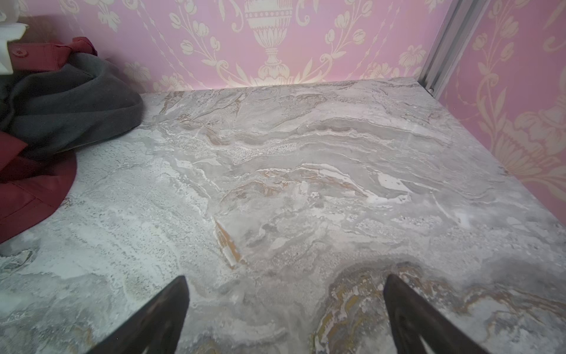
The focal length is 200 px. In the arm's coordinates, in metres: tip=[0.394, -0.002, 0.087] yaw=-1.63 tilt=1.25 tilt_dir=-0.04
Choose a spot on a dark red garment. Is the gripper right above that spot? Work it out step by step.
Dark red garment: at (52, 59)
Where the gripper would land: (286, 321)
Offset right in the picture ≈ -0.288 m
Offset up in the picture ≈ 0.243 m
Picture right, in the arm's axes = (cos(yaw), sin(yaw)) = (cos(-1.63), sin(-1.63)) = (-0.059, -0.998)
Picture up, in the arm's axes = (-sin(yaw), cos(yaw)) = (0.998, -0.059)
Move = offset right × picture right + offset up × picture up = -0.288 × (-0.059, -0.998) + 0.243 × (0.998, -0.059) = (0.260, 0.273) m
Target = tip + move = (0.394, -0.002) + (0.260, 0.273) = (0.654, 0.271) m
Length of the move = √(0.260² + 0.273²) = 0.377 m
Lined up (within 0.02 m)? 0.377 ≥ 0.02, so no
